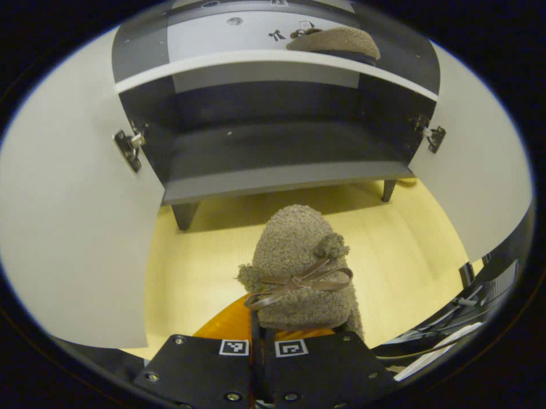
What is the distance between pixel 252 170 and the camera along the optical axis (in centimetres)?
22.5

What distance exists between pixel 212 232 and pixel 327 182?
0.17 metres

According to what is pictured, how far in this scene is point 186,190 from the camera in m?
0.20

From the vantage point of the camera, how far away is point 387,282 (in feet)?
0.62

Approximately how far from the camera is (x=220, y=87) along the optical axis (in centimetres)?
27.1

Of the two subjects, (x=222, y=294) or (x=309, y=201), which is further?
(x=309, y=201)

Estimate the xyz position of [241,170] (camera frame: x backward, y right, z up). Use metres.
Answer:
(-0.225, -0.040, 0.050)

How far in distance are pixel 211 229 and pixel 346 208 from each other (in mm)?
207

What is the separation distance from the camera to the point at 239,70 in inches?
9.72

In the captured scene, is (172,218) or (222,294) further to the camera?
(172,218)

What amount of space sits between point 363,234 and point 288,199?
0.13m

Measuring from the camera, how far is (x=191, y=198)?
0.20 metres

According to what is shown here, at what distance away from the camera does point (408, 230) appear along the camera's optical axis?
23.8cm

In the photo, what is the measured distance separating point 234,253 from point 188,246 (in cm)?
6.7

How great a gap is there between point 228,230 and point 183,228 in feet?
0.23

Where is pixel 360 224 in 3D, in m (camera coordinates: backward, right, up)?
(-0.250, 0.132, -0.034)

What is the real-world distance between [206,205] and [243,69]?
0.30 meters

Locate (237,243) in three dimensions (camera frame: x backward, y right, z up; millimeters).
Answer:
(-234, -47, -60)

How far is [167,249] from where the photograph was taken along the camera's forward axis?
0.22 metres

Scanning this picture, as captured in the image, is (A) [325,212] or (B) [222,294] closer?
(B) [222,294]

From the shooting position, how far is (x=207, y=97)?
0.28 m
